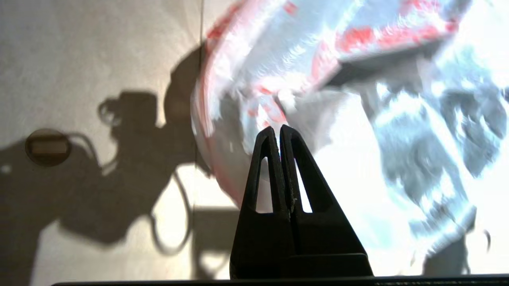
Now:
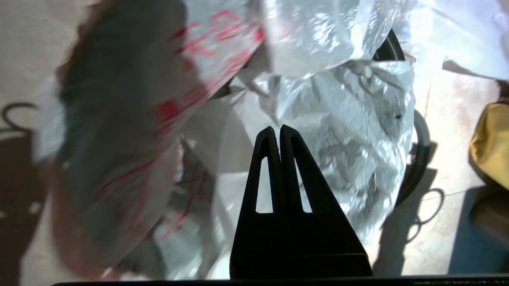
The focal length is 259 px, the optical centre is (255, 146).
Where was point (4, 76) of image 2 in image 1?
[110, 53]
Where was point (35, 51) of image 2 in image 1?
[140, 37]
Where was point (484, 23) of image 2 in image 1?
out of view
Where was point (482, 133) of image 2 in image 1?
out of view
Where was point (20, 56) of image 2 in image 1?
[128, 39]
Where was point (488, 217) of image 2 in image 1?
out of view
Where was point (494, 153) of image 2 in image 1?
out of view
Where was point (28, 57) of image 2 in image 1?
[133, 40]
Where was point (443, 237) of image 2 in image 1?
out of view
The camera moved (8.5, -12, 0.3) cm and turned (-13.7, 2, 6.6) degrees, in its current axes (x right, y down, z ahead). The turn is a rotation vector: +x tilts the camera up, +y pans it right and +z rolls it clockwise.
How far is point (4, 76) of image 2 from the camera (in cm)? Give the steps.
In image 1: (110, 53)
Lens distortion: small
Without the rotation = (110, 53) rotated by (13.7, -2, -6.6) degrees = (64, -7)
Disparity in y = -7 − 76 = -83 px
Pixels from centre = -7 − 146 = -153 px
Depth = (focal length × move down − pixels from centre × move ahead) / disparity = (259 × (-12) − (-153) × 0.3) / (-83) = (-3108 − (-45.9)) / (-83) = -3062.1 / (-83) = 36.9 cm
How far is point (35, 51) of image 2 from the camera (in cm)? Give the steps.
In image 1: (140, 37)
Lens distortion: small
Without the rotation = (140, 37) rotated by (13.7, -2, -6.6) degrees = (94, -31)
Disparity in y = -31 − 51 = -82 px
Pixels from centre = -31 − 146 = -177 px
Depth = (focal length × move down − pixels from centre × move ahead) / disparity = (259 × (-12) − (-177) × 0.3) / (-82) = (-3108 − (-53.1)) / (-82) = -3054.9 / (-82) = 37.3 cm
